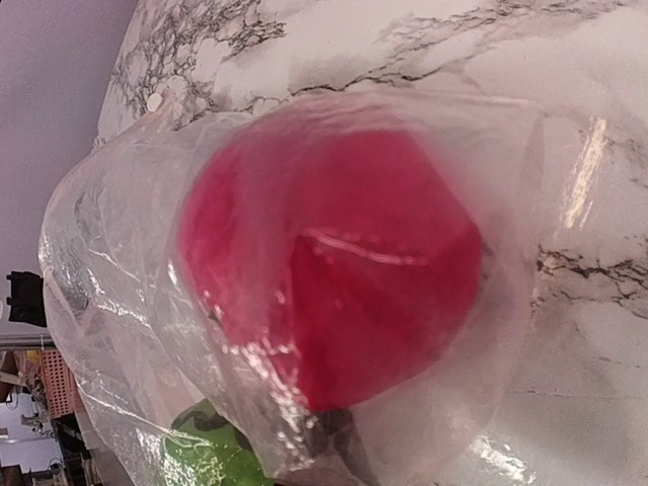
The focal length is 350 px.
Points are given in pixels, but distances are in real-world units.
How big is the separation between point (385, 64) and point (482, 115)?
5.4 centimetres

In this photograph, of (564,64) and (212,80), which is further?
(212,80)

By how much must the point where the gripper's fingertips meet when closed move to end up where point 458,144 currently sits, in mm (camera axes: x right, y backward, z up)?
(49, -19, 85)

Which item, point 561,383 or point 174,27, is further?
point 174,27

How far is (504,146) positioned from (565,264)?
0.144 feet

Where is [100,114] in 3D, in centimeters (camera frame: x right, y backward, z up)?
(-41.7, -55.9, 24.3)

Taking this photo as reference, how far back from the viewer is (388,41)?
5.44 inches

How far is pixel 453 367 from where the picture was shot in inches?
4.07

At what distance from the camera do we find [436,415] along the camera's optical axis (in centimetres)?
10.4

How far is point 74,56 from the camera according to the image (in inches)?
20.20

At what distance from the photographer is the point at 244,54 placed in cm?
21.5

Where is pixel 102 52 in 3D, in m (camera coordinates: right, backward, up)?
(-0.431, -0.544, 0.380)

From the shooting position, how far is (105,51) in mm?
548

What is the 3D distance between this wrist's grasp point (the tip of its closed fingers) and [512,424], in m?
0.068

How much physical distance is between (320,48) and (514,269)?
0.144 meters

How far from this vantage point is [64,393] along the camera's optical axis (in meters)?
0.768

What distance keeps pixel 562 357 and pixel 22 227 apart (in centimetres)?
84.9

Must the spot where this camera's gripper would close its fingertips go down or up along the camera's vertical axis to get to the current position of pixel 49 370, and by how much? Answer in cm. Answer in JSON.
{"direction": "down", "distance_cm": 31.0}

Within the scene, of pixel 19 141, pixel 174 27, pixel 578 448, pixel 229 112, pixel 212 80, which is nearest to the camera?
pixel 578 448

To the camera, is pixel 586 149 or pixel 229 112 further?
pixel 229 112

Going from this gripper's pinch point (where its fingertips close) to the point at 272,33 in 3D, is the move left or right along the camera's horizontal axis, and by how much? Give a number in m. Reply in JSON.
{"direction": "left", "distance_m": 0.029}

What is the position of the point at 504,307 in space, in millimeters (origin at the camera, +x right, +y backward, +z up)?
(61, -100, -22)

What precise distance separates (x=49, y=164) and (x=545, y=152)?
0.792 meters

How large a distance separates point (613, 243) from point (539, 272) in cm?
2.7

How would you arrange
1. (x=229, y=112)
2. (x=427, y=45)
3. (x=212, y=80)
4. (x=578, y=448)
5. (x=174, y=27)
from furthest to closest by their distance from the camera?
(x=174, y=27), (x=212, y=80), (x=229, y=112), (x=427, y=45), (x=578, y=448)

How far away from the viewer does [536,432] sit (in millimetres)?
90

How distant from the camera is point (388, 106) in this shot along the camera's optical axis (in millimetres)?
133
